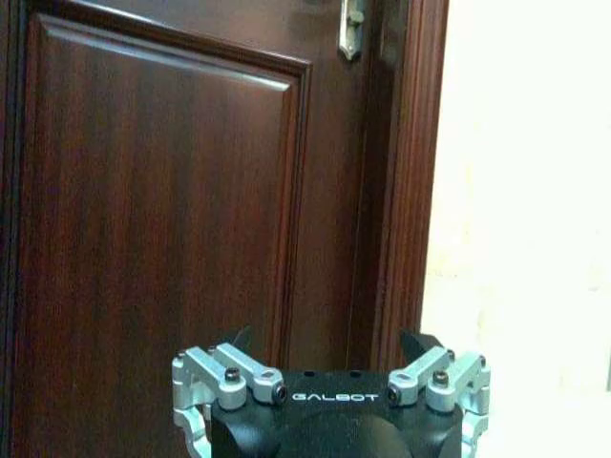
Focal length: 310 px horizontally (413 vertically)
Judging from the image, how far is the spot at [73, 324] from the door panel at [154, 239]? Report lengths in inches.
about 6.0 in

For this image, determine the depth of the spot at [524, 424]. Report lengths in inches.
about 23.6 in

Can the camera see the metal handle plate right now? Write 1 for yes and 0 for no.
1

